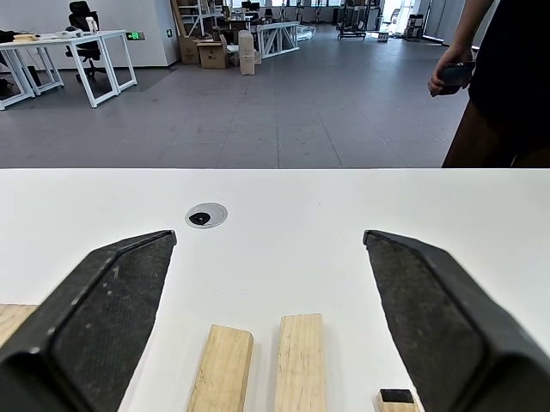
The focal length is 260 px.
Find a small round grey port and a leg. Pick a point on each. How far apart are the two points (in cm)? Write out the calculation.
Small round grey port: at (207, 215), depth ≈ 34.6 cm
Leg: at (479, 145), depth ≈ 77.0 cm
Offset across the image ≈ 73.4 cm
Depth offset = 77.0 - 34.6 = 42.4 cm
Total distance = √(offset across the image² + depth offset²) = √(73.4² + 42.4²) = 84.8 cm
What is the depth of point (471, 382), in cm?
5.4
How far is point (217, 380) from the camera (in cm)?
18.0
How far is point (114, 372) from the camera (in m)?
0.066
